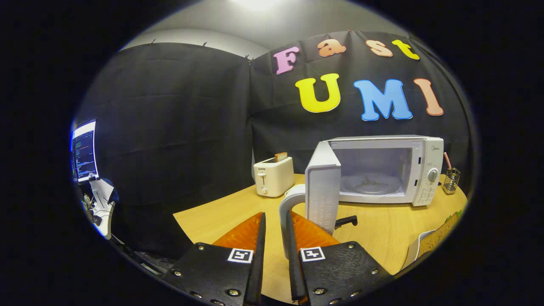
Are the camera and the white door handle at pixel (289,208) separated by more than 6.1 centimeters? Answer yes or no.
yes
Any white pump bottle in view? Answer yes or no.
no
